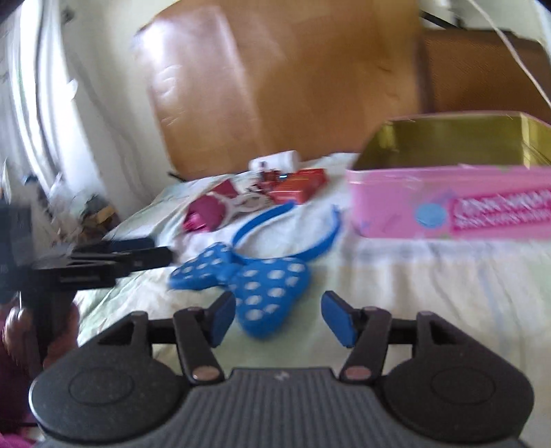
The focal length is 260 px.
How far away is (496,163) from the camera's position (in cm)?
30.8

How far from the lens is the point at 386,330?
0.076m

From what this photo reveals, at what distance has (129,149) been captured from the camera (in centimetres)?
78.5

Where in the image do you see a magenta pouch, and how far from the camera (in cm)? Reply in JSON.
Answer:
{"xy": [207, 210], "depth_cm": 39.1}

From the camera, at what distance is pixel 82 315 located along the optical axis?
0.891 ft

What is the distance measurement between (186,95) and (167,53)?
0.155m

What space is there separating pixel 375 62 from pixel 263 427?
0.564 meters

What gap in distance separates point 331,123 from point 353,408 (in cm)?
56.2

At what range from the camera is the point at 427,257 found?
7.48 inches

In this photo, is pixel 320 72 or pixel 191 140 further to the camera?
pixel 191 140

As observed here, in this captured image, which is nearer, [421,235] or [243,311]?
[243,311]

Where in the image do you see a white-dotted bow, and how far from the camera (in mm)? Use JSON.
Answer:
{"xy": [255, 279], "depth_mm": 213}

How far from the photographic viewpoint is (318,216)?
316mm

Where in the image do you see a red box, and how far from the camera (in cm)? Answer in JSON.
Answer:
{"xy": [300, 186], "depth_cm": 37.5}

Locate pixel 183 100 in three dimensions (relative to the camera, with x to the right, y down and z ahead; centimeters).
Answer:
(-27.4, -37.9, 60.1)

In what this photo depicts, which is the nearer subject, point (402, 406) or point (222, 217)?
point (402, 406)

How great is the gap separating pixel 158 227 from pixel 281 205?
26.0 centimetres

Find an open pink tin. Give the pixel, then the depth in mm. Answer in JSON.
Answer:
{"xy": [448, 207], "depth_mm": 184}

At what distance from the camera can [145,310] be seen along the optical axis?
0.803 feet

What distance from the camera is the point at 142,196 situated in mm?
853

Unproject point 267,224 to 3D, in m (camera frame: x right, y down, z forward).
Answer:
(-0.020, -0.018, 0.344)
